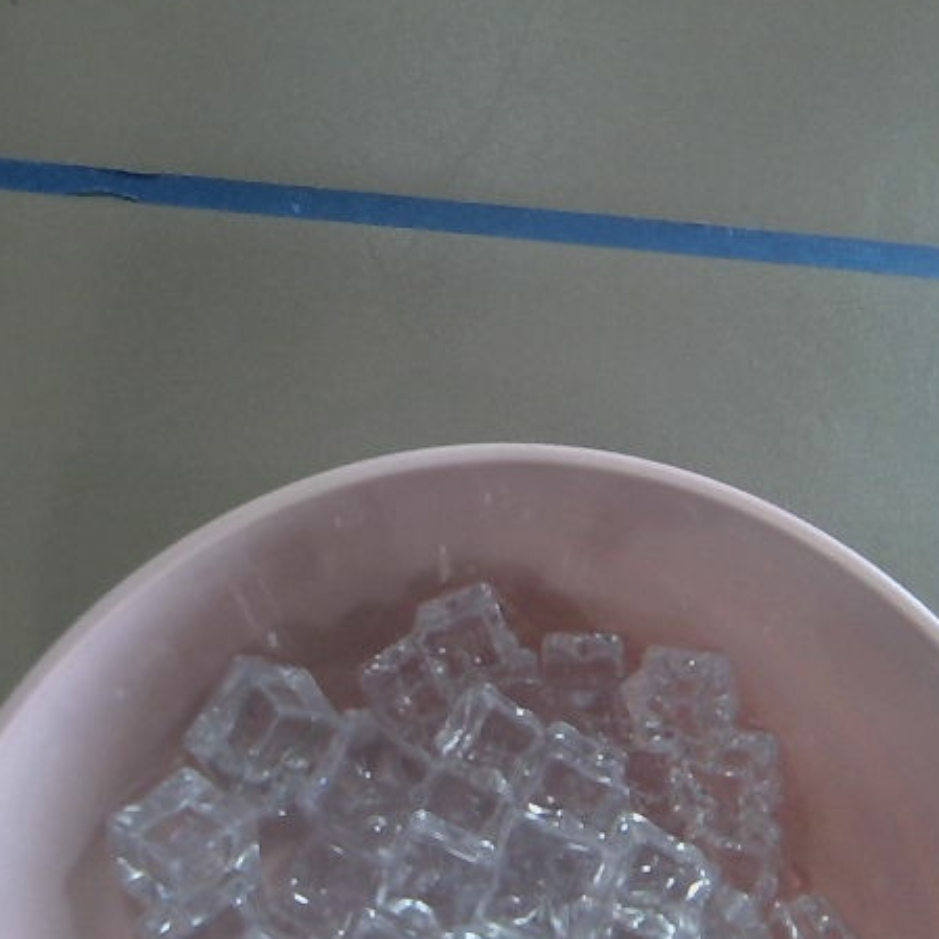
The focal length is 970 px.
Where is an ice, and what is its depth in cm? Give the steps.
Pixel: (262, 728)
Endpoints: (225, 786), (303, 670)
Span in the image = sqrt((303 - 225)**2 + (786 - 670)**2) = 140 px
Physical span ~ 3.1 cm
Depth = focal length * physical span / span in the image = 970 * 3.1 / 140 = 21.5 cm
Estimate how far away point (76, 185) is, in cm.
28.3
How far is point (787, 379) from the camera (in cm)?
28.1
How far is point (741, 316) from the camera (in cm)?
28.4
